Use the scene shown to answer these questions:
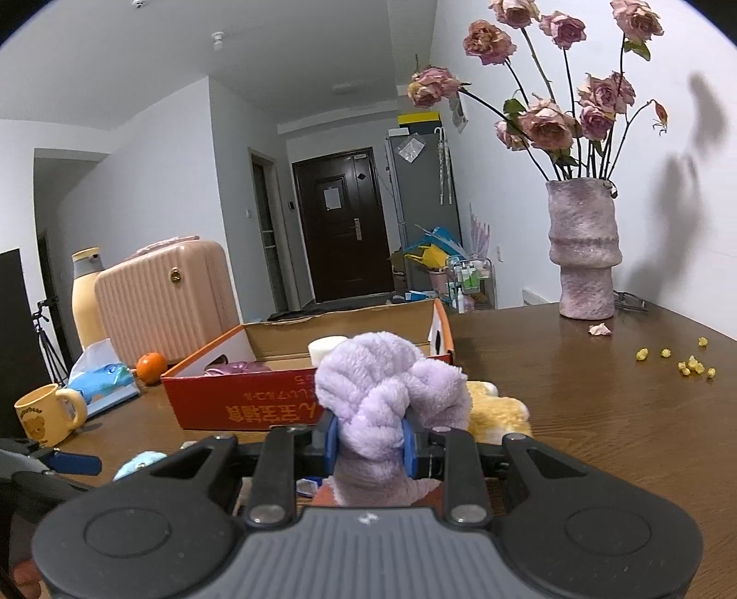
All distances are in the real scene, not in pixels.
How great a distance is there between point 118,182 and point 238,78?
1.581 m

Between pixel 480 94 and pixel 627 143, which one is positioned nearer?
pixel 627 143

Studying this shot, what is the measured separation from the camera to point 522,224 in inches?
53.76

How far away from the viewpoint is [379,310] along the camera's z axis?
1.711ft

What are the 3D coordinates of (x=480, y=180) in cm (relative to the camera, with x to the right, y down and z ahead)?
(69.3, -95.5, 192.4)

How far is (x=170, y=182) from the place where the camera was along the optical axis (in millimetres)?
2519

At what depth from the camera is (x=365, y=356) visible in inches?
5.50

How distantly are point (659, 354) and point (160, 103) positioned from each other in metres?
3.809

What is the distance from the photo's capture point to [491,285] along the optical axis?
6.607 feet

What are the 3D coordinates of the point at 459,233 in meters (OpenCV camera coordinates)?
(0.819, -0.897, 2.952)

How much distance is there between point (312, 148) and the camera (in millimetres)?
4375

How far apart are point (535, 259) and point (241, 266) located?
2508mm

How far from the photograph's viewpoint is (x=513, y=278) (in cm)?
163.4

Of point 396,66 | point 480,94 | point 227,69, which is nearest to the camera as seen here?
point 480,94

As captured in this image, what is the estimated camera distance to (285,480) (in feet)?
0.227

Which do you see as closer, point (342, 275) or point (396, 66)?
point (396, 66)

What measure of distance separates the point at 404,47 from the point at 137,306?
3065mm
